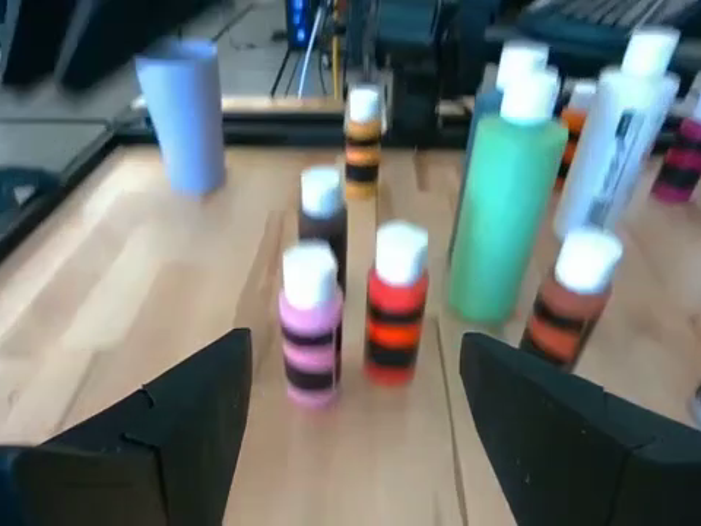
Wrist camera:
Leave the leftmost of the two items and take the other. Which one gets taken, the green paint bottle at (x=520, y=143) or the dark bottle at (x=322, y=214)?
The green paint bottle.
Numbering the items starting from the image's left edge, which gets number 1, the pink bottle at (x=308, y=297) or the green paint bottle at (x=520, y=143)?
The pink bottle.
Viewing this photo on a small screen that starts at the top and scrolls down, which of the pink bottle at (x=308, y=297) or the green paint bottle at (x=520, y=143) comes into view first?
The green paint bottle.
